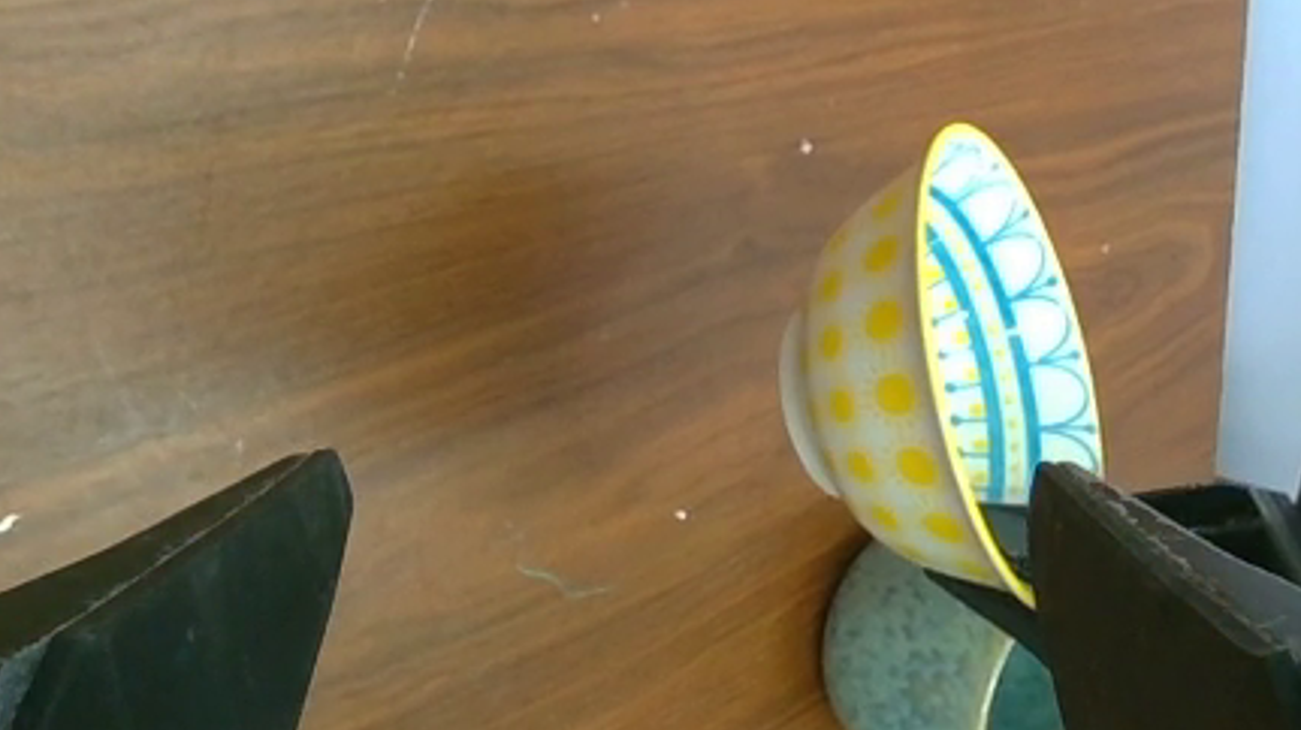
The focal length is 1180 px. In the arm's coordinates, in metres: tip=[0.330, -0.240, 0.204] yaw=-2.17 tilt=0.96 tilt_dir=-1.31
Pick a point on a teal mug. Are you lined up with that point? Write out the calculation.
Teal mug: pixel (931, 686)
Where the gripper would land, going straight down: (169, 285)
Gap right in the image ≈ 0.233 m
Gap up in the image ≈ -0.169 m
Image right, in the arm's axes = (cos(yaw), sin(yaw)) = (cos(-2.17), sin(-2.17)) = (-0.564, -0.826)
Image up, in the arm's axes = (-sin(yaw), cos(yaw)) = (0.826, -0.564)
Move = gap right · image right + gap up · image up = 0.233 · (-0.564, -0.826) + (-0.169) · (0.826, -0.564) = (-0.271, -0.097) m
New position = tip + move = (0.330, -0.240) + (-0.271, -0.097) = (0.059, -0.337) m
Distance to move = √((-0.271)² + (-0.097)²) = 0.288 m
Lined up (within 0.02 m)? 0.288 ≥ 0.02, so no
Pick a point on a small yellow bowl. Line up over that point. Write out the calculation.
Small yellow bowl: pixel (931, 351)
Where the gripper would land, going straight down: (169, 285)
Gap right in the image ≈ 0.102 m
Gap up in the image ≈ -0.006 m
Image right, in the arm's axes = (cos(yaw), sin(yaw)) = (cos(-2.17), sin(-2.17)) = (-0.564, -0.826)
Image up, in the arm's axes = (-sin(yaw), cos(yaw)) = (0.826, -0.564)
Move = gap right · image right + gap up · image up = 0.102 · (-0.564, -0.826) + (-0.006) · (0.826, -0.564) = (-0.062, -0.081) m
New position = tip + move = (0.330, -0.240) + (-0.062, -0.081) = (0.268, -0.321) m
Distance to move = √((-0.062)² + (-0.081)²) = 0.102 m
Already lined up (within 0.02 m)? 0.102 ≥ 0.02, so no
